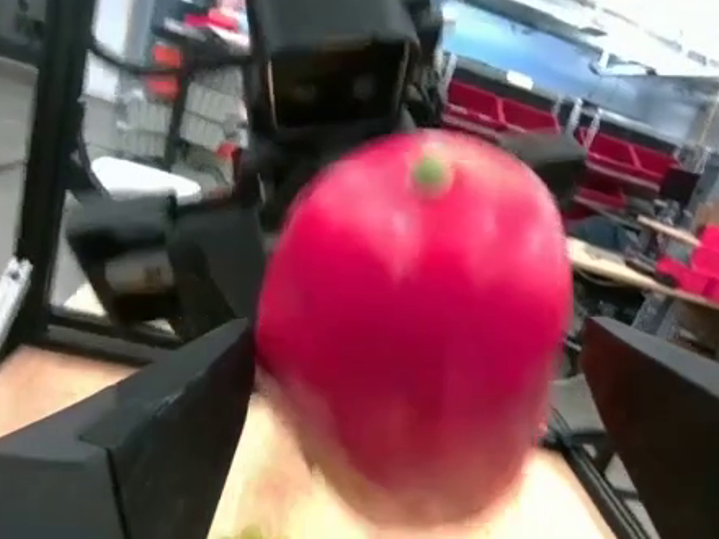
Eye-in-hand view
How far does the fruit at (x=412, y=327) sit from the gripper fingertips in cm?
~3.2cm.
